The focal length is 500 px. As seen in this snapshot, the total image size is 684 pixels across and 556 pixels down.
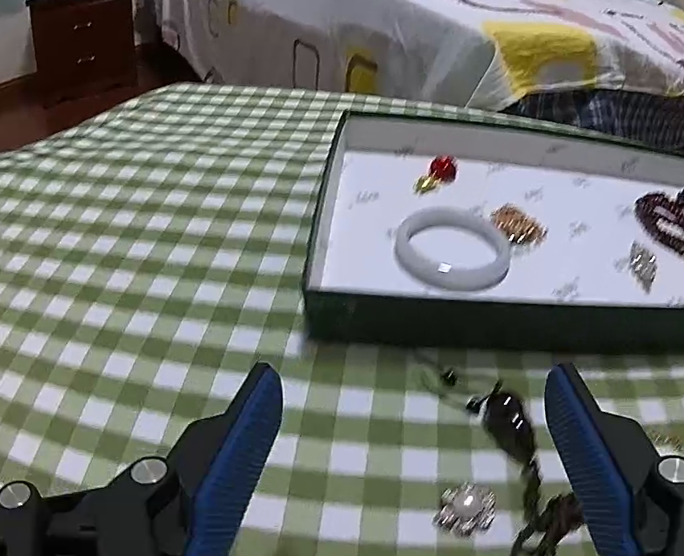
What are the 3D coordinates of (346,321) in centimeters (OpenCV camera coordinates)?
(0.2, 2.0, 22.9)

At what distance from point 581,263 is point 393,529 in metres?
0.21

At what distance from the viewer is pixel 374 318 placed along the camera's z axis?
0.23 meters

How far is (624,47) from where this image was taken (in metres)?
0.63

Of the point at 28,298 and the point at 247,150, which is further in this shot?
the point at 247,150

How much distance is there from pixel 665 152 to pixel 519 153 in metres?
0.14

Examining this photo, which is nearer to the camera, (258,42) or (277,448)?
(277,448)

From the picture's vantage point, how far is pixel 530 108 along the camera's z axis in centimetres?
57.3

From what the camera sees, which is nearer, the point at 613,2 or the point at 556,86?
the point at 556,86

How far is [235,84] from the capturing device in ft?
3.85

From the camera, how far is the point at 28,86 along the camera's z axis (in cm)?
192.6

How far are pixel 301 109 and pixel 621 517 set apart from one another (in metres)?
0.50

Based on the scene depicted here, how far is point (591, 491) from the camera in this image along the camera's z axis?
0.255ft

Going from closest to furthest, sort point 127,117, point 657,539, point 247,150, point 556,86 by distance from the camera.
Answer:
1. point 657,539
2. point 247,150
3. point 127,117
4. point 556,86

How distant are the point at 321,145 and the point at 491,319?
0.858ft

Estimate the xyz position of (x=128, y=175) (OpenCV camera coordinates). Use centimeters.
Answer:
(-17.0, -7.7, 35.9)

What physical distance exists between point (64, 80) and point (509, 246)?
2.11m

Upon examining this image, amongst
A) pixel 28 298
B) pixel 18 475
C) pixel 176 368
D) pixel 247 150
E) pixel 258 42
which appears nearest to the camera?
pixel 18 475

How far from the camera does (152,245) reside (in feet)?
0.97

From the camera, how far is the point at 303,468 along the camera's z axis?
7.49 inches

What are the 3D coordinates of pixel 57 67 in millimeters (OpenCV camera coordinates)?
(-1226, -834, 1692)

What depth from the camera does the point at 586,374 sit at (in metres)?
0.22

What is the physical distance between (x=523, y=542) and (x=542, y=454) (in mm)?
44
